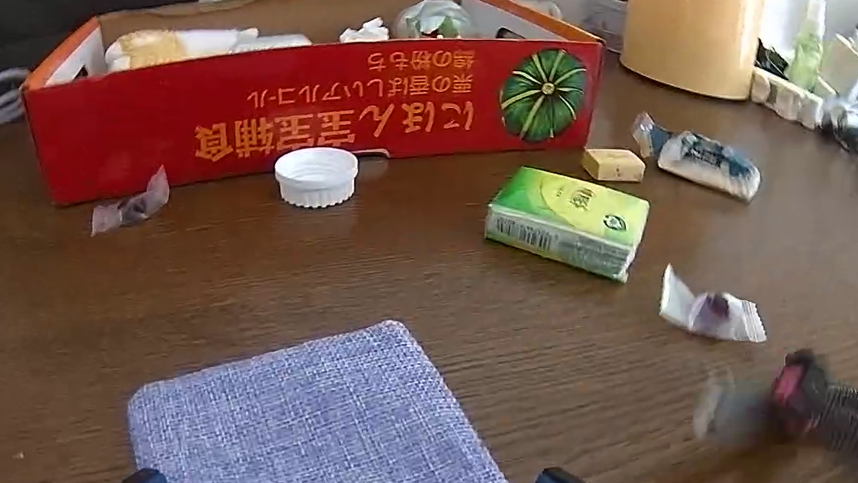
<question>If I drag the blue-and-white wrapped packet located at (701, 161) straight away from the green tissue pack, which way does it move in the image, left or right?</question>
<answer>right</answer>
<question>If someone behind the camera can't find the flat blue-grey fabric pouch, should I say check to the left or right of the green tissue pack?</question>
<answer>left</answer>
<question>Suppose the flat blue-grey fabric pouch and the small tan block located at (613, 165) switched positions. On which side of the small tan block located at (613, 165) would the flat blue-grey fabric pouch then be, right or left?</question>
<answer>right</answer>
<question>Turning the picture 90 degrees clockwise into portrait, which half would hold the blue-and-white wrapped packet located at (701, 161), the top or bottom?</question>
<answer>bottom</answer>
